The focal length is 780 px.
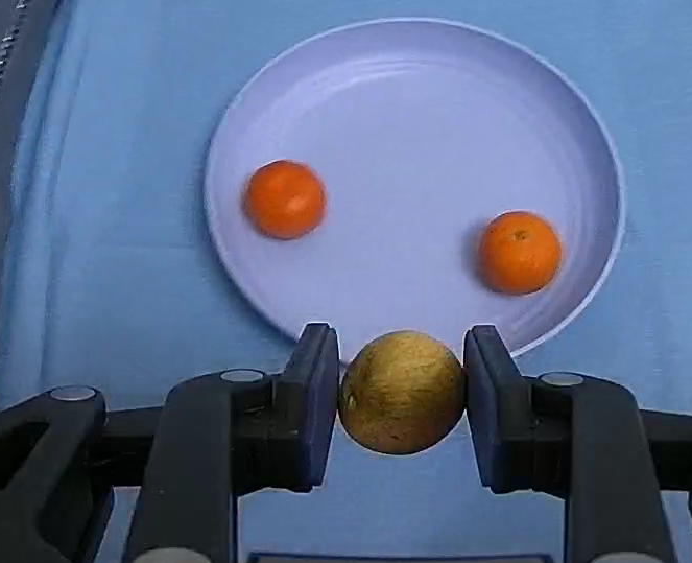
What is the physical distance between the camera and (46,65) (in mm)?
419

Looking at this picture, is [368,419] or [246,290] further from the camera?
[246,290]

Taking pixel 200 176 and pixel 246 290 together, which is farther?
pixel 200 176

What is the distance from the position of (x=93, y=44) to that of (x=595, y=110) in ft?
0.96

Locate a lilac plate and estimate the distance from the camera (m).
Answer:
(416,85), 0.405 m

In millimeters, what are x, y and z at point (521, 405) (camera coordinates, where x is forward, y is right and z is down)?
(108, 25, 18)

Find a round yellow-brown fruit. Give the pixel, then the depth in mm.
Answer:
(403, 393), 134 mm

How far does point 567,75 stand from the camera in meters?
0.42

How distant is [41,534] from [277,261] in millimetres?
296

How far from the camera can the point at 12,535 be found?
6.8cm

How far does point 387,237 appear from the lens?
373 millimetres

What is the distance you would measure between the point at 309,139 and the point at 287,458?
305mm

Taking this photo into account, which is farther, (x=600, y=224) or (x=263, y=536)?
(x=600, y=224)

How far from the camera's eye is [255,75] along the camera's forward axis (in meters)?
0.39

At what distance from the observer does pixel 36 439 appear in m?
0.09

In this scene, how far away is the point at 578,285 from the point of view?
0.34m

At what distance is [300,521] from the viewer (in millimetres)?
320

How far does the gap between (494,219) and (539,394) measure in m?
0.25

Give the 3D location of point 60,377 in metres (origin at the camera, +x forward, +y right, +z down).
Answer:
(0.337, -0.130, 0.047)
